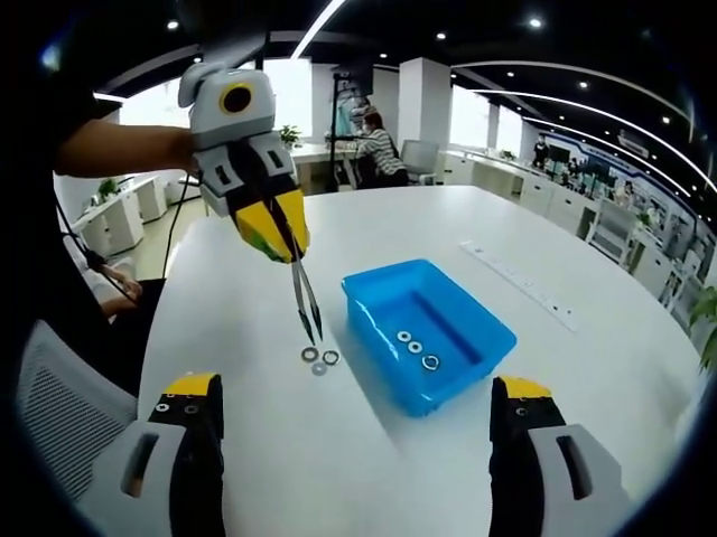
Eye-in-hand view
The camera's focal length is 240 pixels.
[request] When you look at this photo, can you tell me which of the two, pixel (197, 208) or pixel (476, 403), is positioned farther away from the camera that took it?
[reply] Pixel (197, 208)
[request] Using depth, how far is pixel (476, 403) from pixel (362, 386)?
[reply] 11.6 centimetres
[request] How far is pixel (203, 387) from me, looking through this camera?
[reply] 8.3 centimetres
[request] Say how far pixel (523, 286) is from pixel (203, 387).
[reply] 44.8 centimetres
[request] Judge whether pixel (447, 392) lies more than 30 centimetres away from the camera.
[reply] Nope
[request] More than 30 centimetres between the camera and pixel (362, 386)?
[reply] Nope
